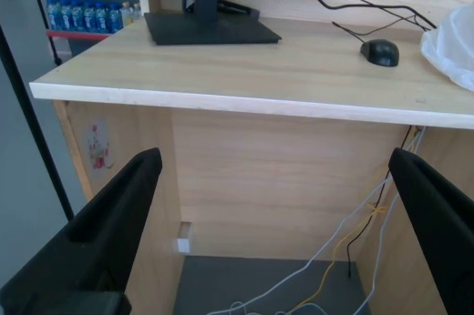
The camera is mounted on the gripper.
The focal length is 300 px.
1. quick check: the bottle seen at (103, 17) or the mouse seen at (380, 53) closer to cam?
The mouse.
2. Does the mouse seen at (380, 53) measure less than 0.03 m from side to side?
No.
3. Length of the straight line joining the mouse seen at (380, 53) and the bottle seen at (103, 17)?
Best guess: 172.7 cm.
